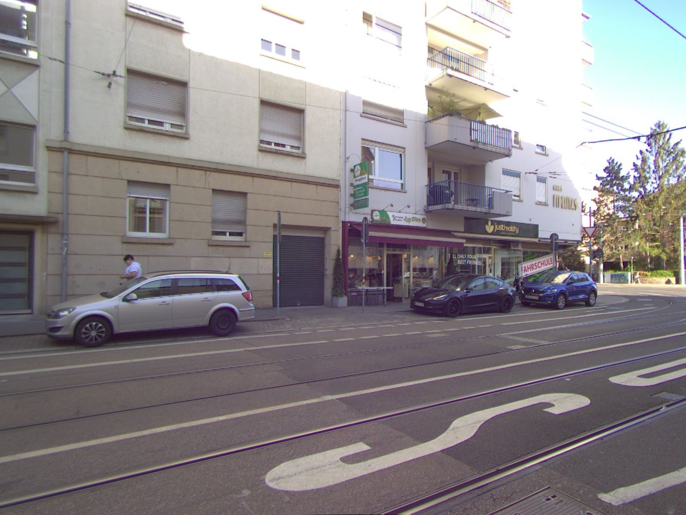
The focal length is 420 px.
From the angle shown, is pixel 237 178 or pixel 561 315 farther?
pixel 237 178

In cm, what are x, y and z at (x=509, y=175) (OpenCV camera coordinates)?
(897, -424, 2248)

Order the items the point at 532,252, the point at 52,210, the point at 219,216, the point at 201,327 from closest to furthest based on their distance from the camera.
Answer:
the point at 201,327 → the point at 52,210 → the point at 219,216 → the point at 532,252

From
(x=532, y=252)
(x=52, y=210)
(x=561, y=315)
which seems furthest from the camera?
(x=532, y=252)

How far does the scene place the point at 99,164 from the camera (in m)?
12.5

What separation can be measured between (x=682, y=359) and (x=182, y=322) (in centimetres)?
979

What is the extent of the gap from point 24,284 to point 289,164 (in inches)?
342

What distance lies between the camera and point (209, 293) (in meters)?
10.2

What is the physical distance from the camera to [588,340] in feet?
27.8

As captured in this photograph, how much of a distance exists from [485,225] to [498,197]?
2049 millimetres

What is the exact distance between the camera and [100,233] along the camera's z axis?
12452 mm

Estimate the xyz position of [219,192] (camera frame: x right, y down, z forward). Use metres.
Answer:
(-4.18, -2.11, 14.47)

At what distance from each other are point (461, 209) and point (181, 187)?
1208 cm

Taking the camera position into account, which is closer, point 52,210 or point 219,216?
point 52,210

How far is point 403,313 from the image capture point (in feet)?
46.1

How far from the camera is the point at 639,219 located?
51.7 metres

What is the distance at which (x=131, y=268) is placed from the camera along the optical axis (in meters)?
11.9

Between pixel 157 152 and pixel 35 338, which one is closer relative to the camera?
pixel 35 338

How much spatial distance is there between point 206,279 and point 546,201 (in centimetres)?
2078

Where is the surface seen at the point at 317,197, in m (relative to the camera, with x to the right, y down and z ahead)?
(-0.97, -2.21, 16.22)

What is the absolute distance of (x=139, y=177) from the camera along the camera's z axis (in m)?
13.0

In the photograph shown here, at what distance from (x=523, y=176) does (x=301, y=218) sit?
1385 centimetres

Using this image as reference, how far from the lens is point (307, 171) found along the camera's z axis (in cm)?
1601
